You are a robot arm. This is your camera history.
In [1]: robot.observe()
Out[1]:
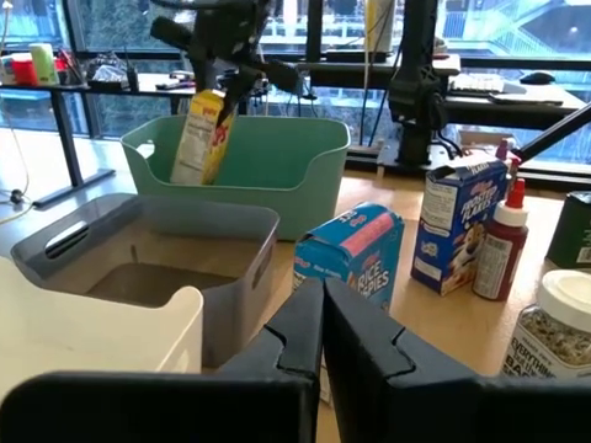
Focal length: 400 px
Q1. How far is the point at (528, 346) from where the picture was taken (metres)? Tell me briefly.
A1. 0.244 metres, roughly.

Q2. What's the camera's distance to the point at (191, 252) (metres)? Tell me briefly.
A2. Around 0.440 metres.

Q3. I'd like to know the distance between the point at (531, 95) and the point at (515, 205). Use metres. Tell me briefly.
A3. Around 0.941 metres.

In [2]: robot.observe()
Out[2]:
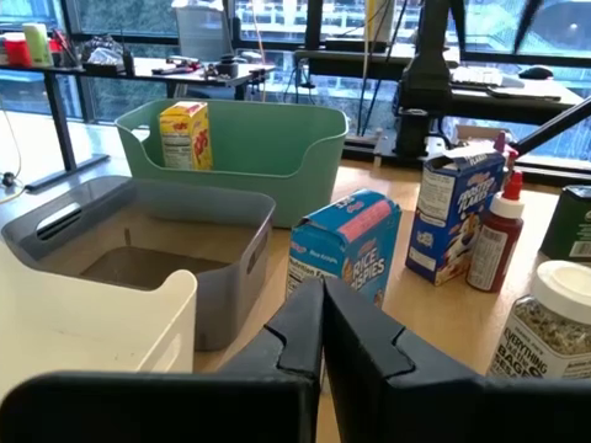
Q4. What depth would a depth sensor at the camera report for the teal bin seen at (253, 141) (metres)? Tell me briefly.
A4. I'd say 0.597 metres.

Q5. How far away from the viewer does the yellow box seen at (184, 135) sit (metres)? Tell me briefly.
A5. I'd estimate 0.485 metres.

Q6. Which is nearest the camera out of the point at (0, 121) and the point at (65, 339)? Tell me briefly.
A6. the point at (65, 339)

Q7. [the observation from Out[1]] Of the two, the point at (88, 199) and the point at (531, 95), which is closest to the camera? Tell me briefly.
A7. It's the point at (531, 95).

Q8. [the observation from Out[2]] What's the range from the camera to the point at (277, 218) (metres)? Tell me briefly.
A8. Depth: 0.478 metres.

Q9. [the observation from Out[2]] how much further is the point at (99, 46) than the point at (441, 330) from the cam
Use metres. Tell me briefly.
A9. By about 1.882 metres.

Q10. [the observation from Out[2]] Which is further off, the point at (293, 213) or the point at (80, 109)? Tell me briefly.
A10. Probably the point at (80, 109).

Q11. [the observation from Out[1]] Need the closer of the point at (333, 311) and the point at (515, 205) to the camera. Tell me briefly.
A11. Closer: the point at (333, 311)

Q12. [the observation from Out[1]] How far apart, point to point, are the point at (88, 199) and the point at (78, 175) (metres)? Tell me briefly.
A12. That's roughly 0.299 metres.

